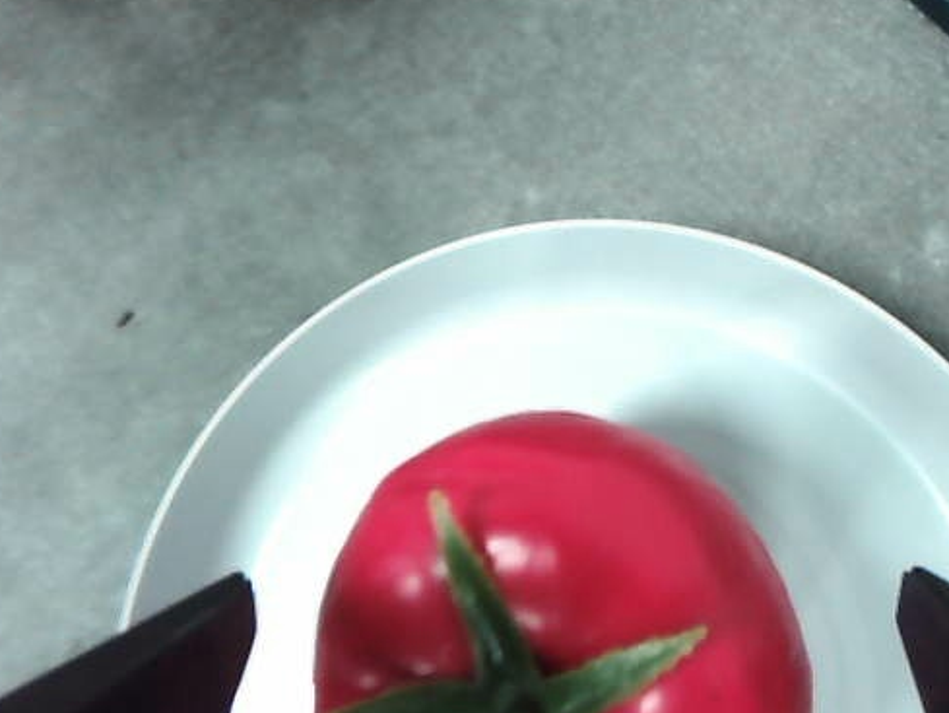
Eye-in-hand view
**For the white plate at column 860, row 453, what's the left/right correction for the gripper?**
Right by 0.055 meters

**How far forward is the white plate, measured from the fingertips along where the gripper points?**
Approximately 0.052 meters

